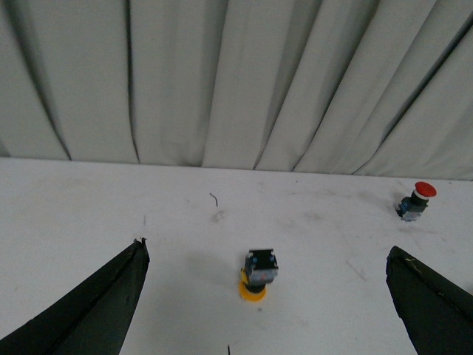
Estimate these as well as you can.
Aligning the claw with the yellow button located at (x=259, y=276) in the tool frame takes 18 millimeters right and 210 millimeters down.
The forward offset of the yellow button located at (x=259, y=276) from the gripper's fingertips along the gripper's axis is 176 millimeters.
